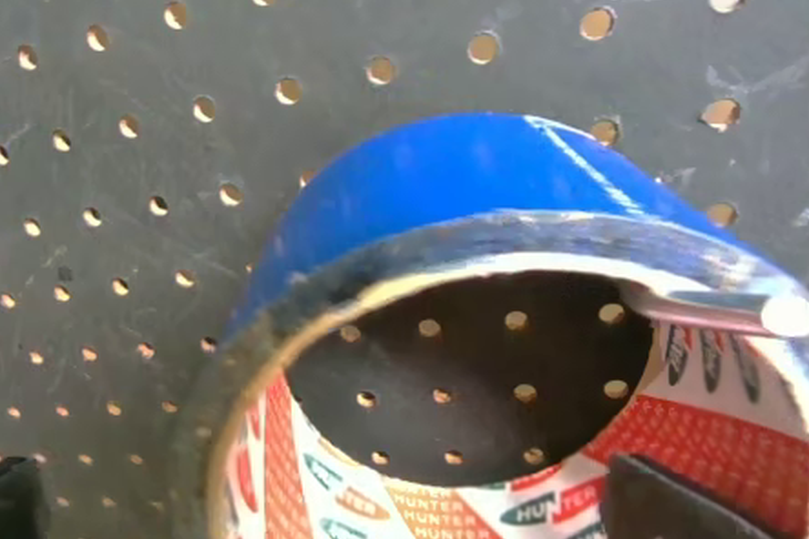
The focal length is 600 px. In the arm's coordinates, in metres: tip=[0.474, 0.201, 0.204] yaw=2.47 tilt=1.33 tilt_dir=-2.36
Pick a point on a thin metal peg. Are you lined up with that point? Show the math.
Thin metal peg: at (720, 310)
Going straight down, the gripper lands at: (326, 465)
Error right in the picture ≈ 0.024 m
Error up in the picture ≈ -0.001 m
Picture right, in the arm's axes = (cos(yaw), sin(yaw)) = (cos(2.47), sin(2.47)) = (-0.783, 0.622)
Picture up, in the arm's axes = (-sin(yaw), cos(yaw)) = (-0.622, -0.783)
Move = error right * picture right + error up * picture up = 0.024 * (-0.783, 0.622) + (-0.001) * (-0.622, -0.783) = (-0.018, 0.016) m
New position = tip + move = (0.474, 0.201) + (-0.018, 0.016) = (0.456, 0.217) m
Length of the move = sqrt((-0.018)^2 + 0.016^2) = 0.024 m
Lined up (within 0.02 m)? 0.024 >= 0.02, so no
